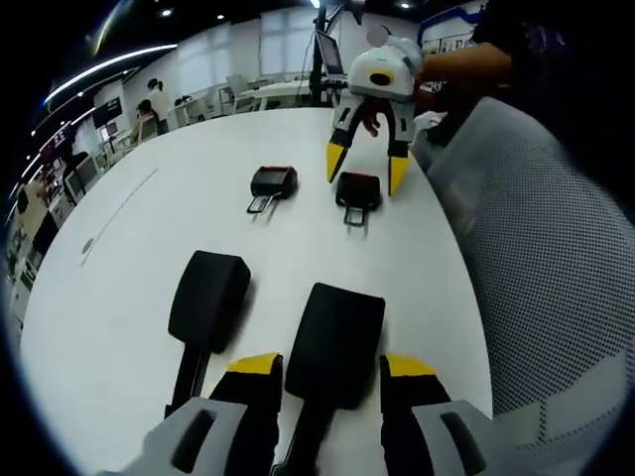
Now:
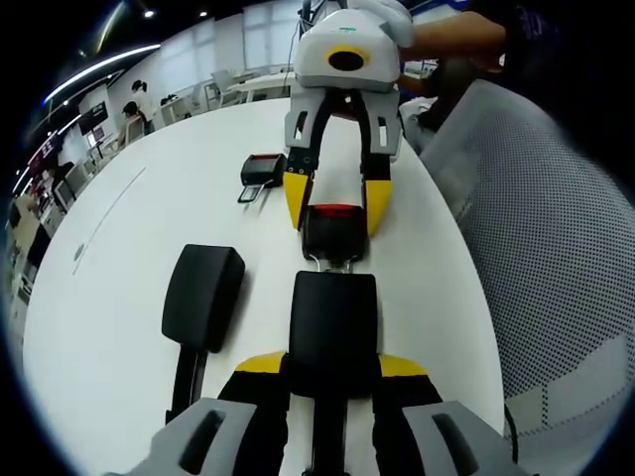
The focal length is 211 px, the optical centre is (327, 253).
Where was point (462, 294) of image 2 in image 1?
[459, 309]
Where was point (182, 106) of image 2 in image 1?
[196, 108]
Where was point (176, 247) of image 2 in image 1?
[185, 251]
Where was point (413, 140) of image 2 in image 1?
[421, 155]
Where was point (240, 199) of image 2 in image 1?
[249, 210]
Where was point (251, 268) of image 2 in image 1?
[256, 277]
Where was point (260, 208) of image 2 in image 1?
[268, 219]
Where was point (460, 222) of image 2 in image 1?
[461, 238]
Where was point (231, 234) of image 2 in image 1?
[239, 242]
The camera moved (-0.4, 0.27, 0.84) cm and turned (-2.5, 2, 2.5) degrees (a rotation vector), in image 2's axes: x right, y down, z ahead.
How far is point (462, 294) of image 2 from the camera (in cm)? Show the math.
In image 1: (459, 309)
Lens distortion: too large to triangulate
Depth ≈ 15.5 cm
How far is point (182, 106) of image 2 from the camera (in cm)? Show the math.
In image 1: (196, 108)
Lens distortion: too large to triangulate
Depth ≈ 195.7 cm
